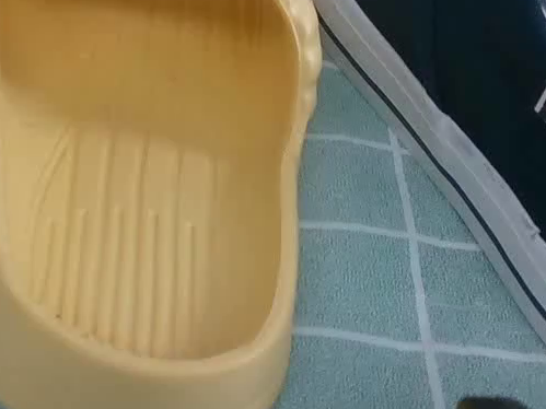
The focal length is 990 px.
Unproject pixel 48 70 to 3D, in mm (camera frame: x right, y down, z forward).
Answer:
(-65, -39, 284)

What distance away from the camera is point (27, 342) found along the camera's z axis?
0.661ft

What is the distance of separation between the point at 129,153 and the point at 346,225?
2.59 inches

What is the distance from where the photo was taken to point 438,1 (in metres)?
0.292

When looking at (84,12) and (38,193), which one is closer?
(38,193)

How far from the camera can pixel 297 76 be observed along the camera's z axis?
27.0 centimetres

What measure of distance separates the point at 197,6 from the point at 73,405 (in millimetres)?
159

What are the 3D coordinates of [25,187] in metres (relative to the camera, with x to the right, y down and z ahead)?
(-0.062, -0.004, 0.245)

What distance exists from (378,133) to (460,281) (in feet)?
0.204

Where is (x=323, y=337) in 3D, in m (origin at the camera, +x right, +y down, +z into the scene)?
(0.013, 0.035, 0.256)

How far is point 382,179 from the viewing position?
30.4 cm

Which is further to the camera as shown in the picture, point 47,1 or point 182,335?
point 47,1

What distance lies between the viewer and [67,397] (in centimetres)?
20.2

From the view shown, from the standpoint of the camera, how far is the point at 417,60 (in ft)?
0.993

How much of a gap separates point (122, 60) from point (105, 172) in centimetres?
4.9

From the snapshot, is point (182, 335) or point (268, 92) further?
point (268, 92)

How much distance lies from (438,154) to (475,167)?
18 millimetres

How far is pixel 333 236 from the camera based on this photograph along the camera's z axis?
28.3 cm

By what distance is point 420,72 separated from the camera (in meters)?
0.302

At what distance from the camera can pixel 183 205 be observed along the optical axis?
10.24 inches
